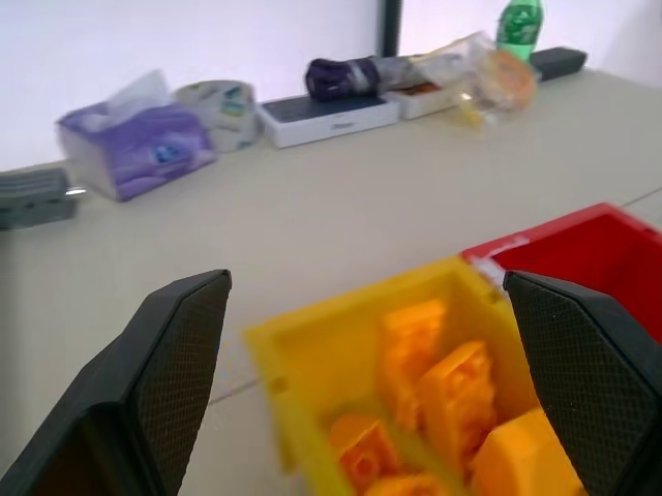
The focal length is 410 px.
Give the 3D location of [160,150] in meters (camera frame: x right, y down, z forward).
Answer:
(-0.186, -0.106, 0.441)

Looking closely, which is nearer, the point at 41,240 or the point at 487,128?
the point at 41,240

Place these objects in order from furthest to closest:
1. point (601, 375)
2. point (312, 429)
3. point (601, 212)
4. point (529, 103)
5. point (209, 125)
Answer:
point (529, 103)
point (209, 125)
point (601, 212)
point (312, 429)
point (601, 375)

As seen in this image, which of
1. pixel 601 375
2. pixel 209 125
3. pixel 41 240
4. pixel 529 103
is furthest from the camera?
pixel 529 103

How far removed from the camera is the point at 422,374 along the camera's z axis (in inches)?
8.74

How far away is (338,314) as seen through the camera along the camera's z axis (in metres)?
0.205

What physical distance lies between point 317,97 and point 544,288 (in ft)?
1.844

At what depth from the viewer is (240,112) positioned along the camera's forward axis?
0.512m

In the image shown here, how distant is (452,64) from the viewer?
2.093 ft

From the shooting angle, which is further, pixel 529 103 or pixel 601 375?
pixel 529 103

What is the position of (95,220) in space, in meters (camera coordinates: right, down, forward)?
(-0.232, -0.028, 0.400)

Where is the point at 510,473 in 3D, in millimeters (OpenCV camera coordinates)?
(69, 88, 162)

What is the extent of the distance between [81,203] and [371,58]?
434 millimetres

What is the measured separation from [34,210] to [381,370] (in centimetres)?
37.7

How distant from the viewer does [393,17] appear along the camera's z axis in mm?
655

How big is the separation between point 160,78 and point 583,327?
19.89 inches

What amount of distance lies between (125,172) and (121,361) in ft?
1.349

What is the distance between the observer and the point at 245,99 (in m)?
0.522

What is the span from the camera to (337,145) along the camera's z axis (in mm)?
531

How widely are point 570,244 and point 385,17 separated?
1.810 feet

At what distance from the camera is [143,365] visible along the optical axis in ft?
0.201

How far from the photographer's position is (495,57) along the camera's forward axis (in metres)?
0.638

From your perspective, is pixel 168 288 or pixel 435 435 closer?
pixel 168 288
